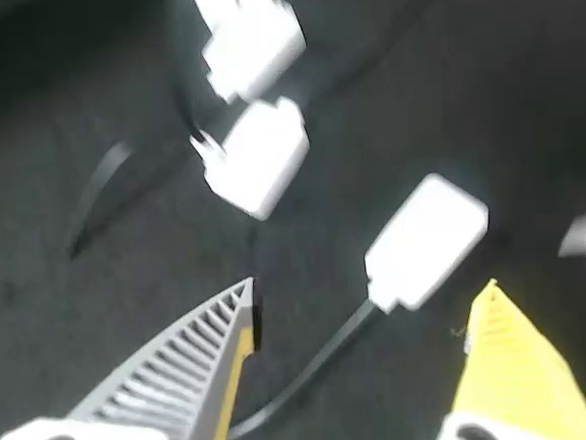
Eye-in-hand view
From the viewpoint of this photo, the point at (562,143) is 20.6 centimeters away.
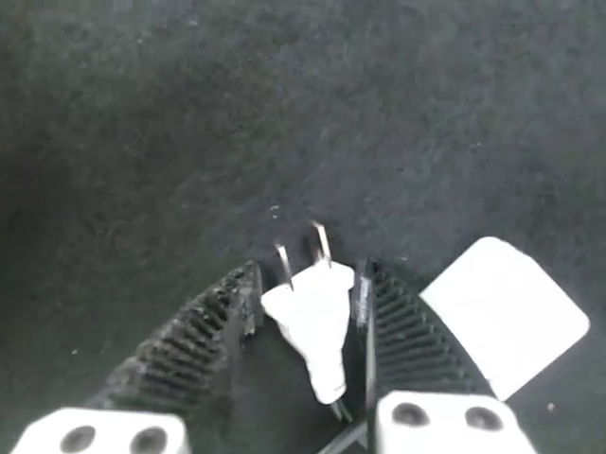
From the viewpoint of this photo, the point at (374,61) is 11.4 centimeters away.
